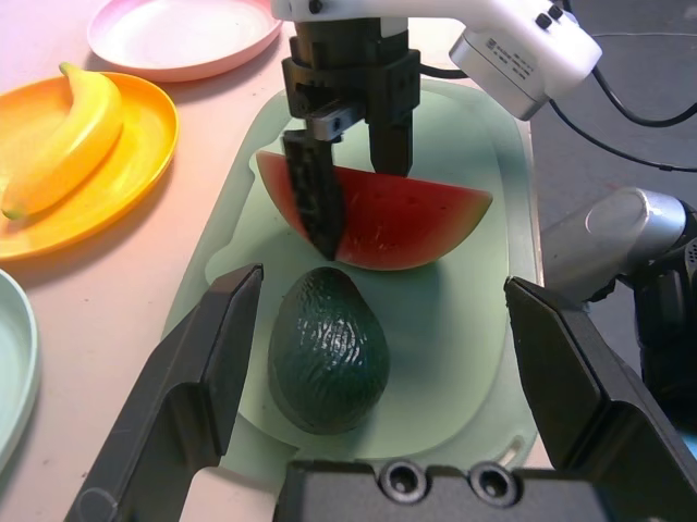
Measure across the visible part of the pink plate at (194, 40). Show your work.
Physical size ~ 18.0 cm
Edges: (88, 40), (272, 40)
Apparent size = 272 - 88 = 184 px
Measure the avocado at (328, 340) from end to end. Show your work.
Physical size ~ 7.8 cm
Edges: (328, 268), (328, 434)
Apparent size = 434 - 268 = 166 px
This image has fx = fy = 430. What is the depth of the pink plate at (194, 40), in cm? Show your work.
Distance from the camera = focal length * physical size / apparent size = 430 * 18.0 / 184 = 42.1 cm
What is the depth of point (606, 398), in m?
0.078
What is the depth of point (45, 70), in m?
0.410
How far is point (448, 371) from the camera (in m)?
0.216
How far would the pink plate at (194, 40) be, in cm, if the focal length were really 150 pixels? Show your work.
Distance from the camera = focal length * physical size / apparent size = 150 * 18.0 / 184 = 14.7 cm
